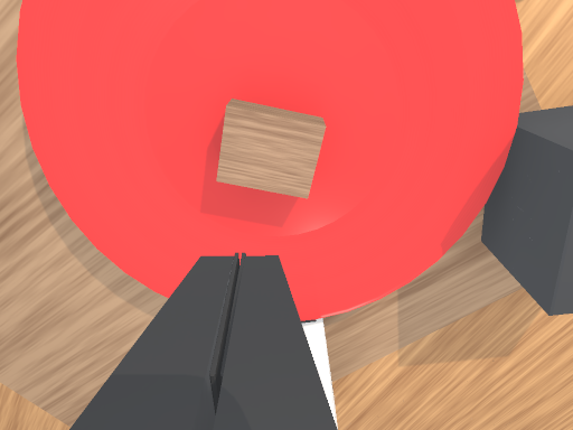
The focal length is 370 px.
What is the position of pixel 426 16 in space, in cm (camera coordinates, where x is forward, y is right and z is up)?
(16.2, 6.1, 8.6)

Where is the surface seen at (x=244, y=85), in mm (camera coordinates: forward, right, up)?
(182, -21, 63)

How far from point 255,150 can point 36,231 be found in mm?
149

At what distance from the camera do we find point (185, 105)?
187mm

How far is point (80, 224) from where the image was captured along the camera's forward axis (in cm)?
19.4

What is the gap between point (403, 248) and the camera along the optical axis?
8.16 inches

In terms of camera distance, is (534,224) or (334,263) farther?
(334,263)

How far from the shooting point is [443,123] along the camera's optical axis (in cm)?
18.3

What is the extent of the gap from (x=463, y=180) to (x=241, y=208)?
0.389 ft

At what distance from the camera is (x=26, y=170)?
20.7 centimetres

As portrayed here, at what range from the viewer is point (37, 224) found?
8.73 inches

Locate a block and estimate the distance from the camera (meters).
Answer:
(270,148), 0.176 meters

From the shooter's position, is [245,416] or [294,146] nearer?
[245,416]

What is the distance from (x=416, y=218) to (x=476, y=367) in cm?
14.8

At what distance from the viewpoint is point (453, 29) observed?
0.161 meters

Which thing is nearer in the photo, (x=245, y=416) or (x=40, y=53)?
(x=245, y=416)

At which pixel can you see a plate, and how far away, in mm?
(332, 61), 177 mm

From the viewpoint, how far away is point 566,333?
0.258 m

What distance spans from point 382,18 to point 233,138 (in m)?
0.086
